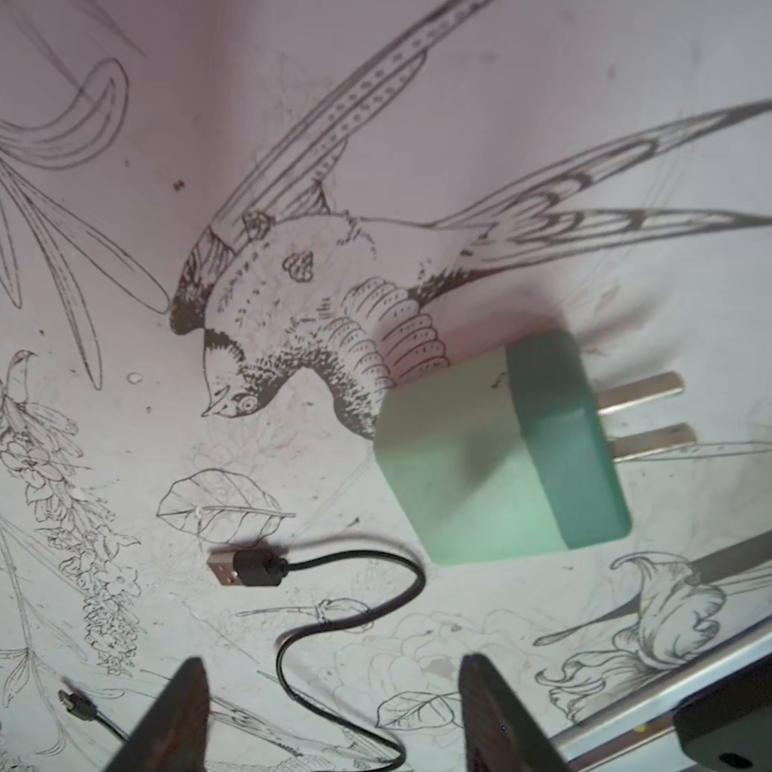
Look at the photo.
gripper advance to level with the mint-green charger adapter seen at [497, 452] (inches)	1
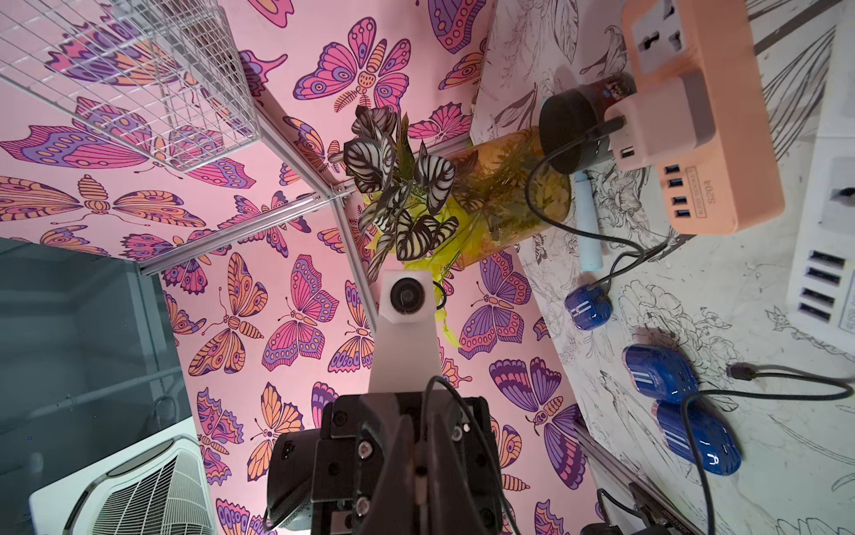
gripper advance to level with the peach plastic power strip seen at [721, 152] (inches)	5
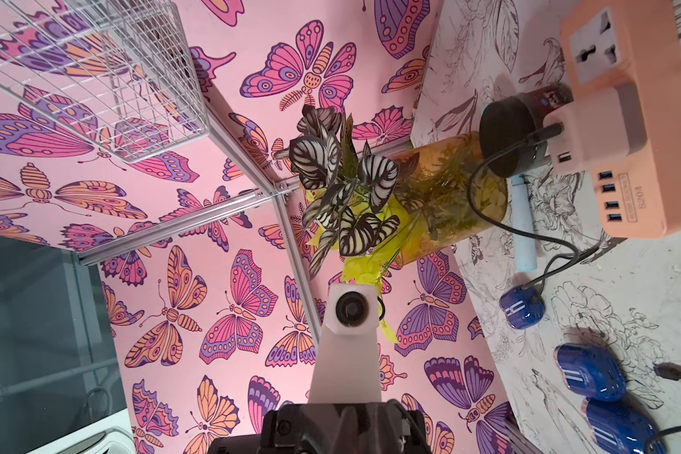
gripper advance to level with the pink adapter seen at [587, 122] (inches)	5
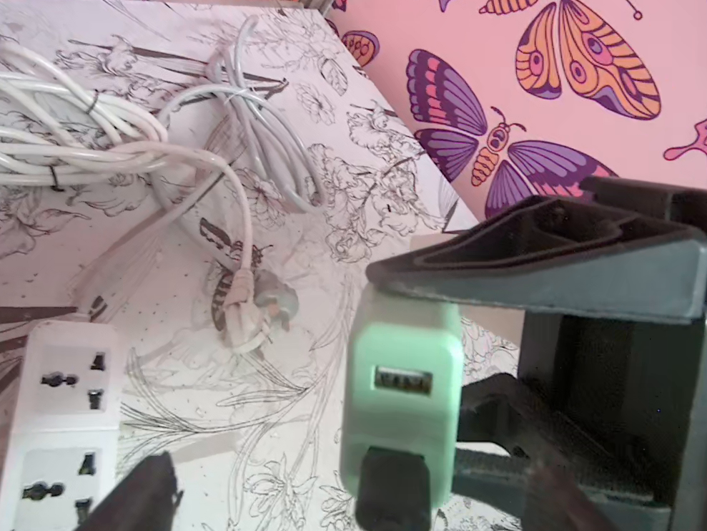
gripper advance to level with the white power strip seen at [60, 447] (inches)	4
